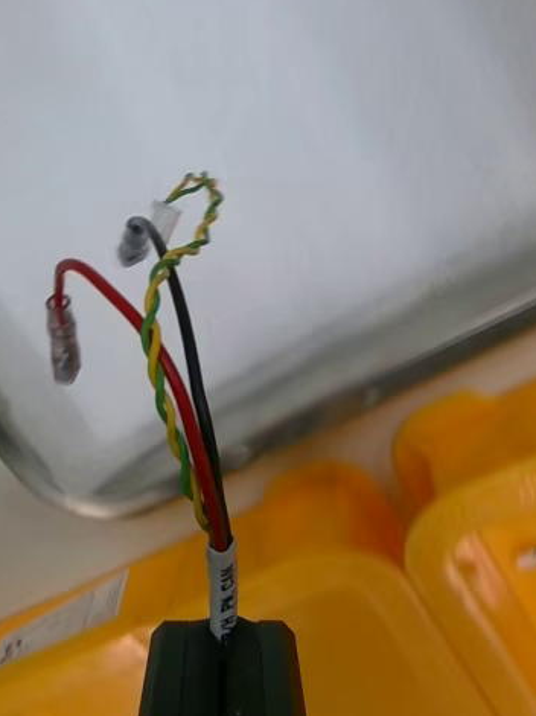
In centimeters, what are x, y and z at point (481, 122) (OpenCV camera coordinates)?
(6.8, -7.5, 19.5)

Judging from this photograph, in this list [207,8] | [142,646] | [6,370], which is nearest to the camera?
[207,8]

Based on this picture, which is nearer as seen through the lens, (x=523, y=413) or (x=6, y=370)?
(x=523, y=413)

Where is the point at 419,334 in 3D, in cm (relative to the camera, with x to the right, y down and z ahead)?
(5.1, -0.8, 20.7)

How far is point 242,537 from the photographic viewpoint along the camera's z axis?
0.732ft

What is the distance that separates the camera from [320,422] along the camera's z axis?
0.21 meters

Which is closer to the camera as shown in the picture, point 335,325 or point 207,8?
point 207,8

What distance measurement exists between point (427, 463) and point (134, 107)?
0.16m

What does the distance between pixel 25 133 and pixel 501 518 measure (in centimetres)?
19.6

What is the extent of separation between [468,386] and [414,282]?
0.160 ft

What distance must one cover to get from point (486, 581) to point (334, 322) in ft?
0.34

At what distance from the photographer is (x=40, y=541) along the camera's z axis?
27.5cm

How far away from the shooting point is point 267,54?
18.9 centimetres

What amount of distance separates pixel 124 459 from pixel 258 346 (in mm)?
69

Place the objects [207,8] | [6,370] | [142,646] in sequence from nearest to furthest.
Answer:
[207,8] < [142,646] < [6,370]

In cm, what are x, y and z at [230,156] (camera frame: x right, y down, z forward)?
(-1.3, -6.8, 20.1)

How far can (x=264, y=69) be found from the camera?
0.19 meters

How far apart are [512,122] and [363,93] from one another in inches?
1.90

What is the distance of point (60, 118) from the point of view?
198 mm

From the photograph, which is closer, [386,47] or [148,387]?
[386,47]

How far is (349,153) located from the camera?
0.654ft

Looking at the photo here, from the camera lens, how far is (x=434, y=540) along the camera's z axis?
182mm

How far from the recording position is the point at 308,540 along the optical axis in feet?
0.65
